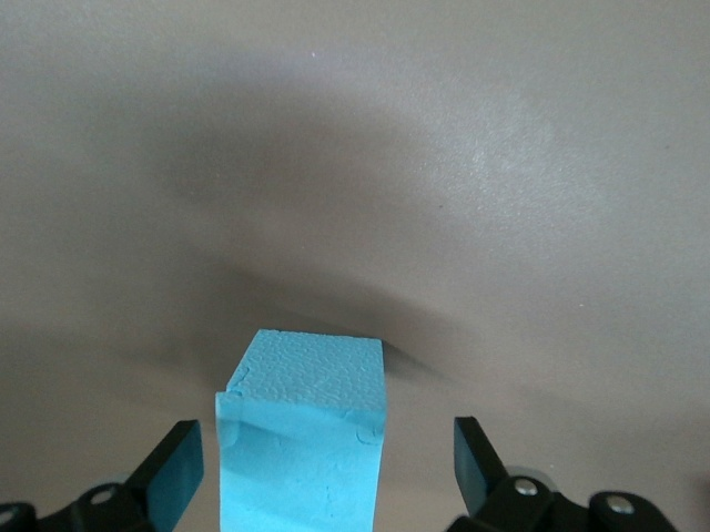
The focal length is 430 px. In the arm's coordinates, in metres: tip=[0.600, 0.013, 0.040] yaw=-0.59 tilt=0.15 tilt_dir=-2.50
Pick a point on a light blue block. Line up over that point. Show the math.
Light blue block: at (302, 409)
Where the gripper would land: (329, 423)
Offset right in the picture ≈ -0.007 m
Offset up in the picture ≈ 0.017 m
Picture right, in the arm's axes = (cos(yaw), sin(yaw)) = (cos(-0.59), sin(-0.59)) = (0.831, -0.556)
Picture up, in the arm's axes = (-sin(yaw), cos(yaw)) = (0.556, 0.831)
Move = offset right × picture right + offset up × picture up = -0.007 × (0.831, -0.556) + 0.017 × (0.556, 0.831) = (0.004, 0.018) m
Goal = tip + move = (0.600, 0.013) + (0.004, 0.018) = (0.604, 0.031) m
Distance to move = √(0.004² + 0.018²) = 0.018 m
Lined up to begin with (within 0.02 m)? 0.018 < 0.02, so yes
